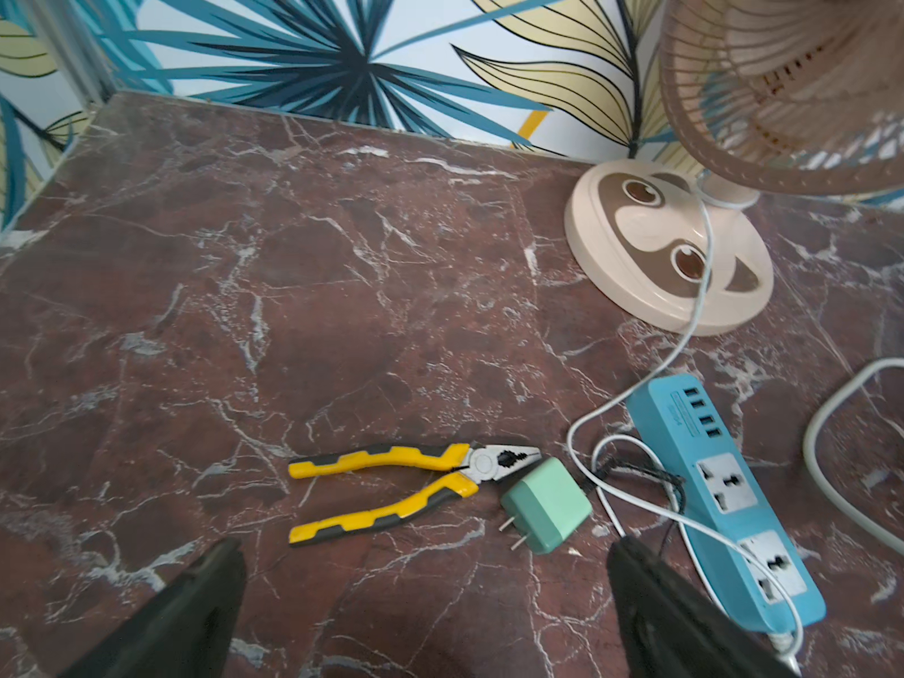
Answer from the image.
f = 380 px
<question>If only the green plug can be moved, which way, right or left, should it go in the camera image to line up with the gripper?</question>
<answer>Left.</answer>
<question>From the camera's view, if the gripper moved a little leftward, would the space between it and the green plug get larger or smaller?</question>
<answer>Larger.</answer>
